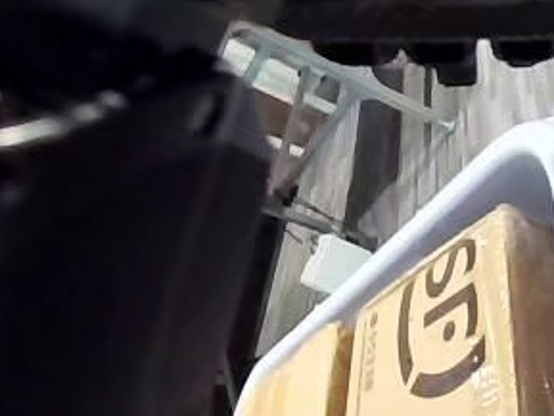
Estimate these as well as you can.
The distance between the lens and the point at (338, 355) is 34.2 cm.
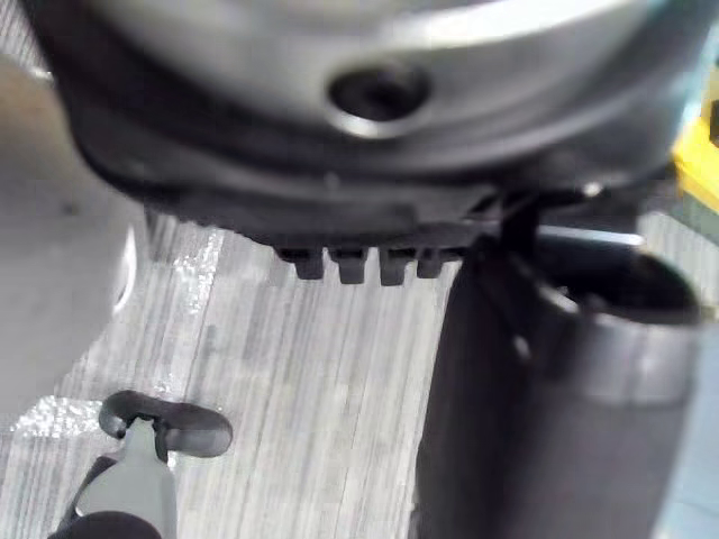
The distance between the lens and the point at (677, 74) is 4.0 cm.
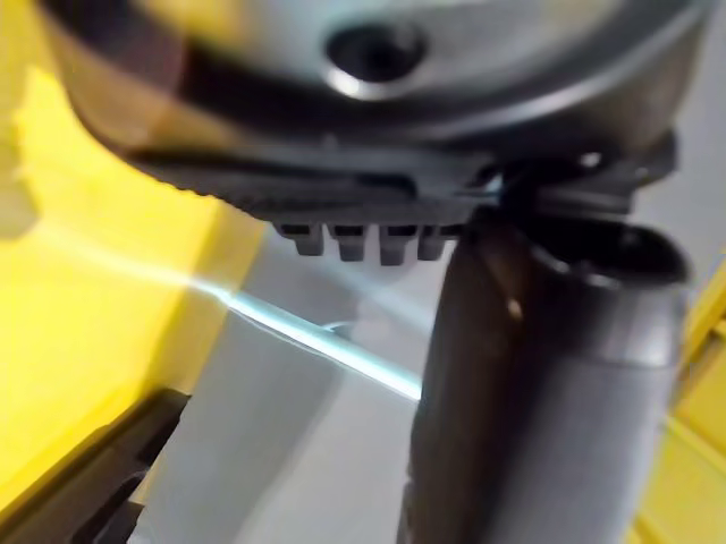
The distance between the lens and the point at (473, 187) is 5.4 cm.
